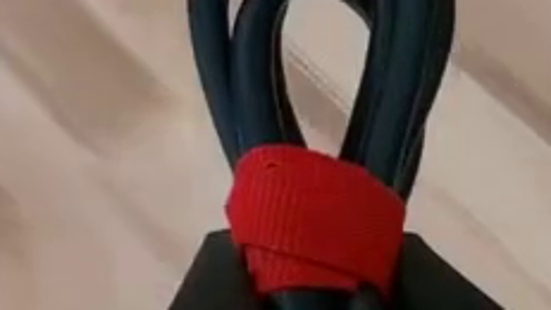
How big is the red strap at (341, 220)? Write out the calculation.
Real size ≈ 2.1 cm
Edges: (230, 220), (404, 220)
Apparent size = 404 - 230 = 174 px
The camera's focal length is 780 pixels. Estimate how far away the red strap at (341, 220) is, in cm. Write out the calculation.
Distance = focal length * real size / apparent size = 780 * 2.1 / 174 = 9.4 cm
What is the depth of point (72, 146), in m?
0.281
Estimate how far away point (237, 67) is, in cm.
10.8
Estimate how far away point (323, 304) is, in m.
0.084
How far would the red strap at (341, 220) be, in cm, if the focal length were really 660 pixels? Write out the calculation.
Distance = focal length * real size / apparent size = 660 * 2.1 / 174 = 8.0 cm
